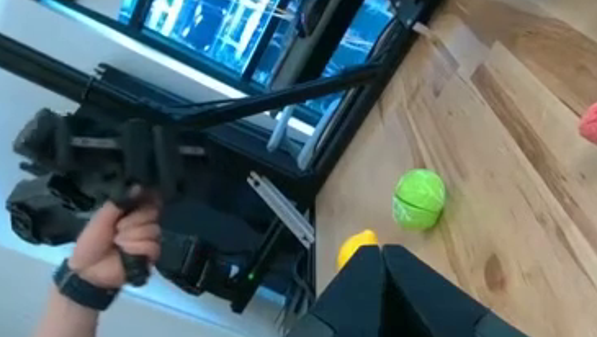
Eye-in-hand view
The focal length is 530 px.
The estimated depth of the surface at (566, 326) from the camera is 274 millimetres.
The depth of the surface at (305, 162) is 916 millimetres.
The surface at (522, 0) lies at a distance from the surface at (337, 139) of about 378 millimetres.
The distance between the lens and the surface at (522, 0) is 481 millimetres.
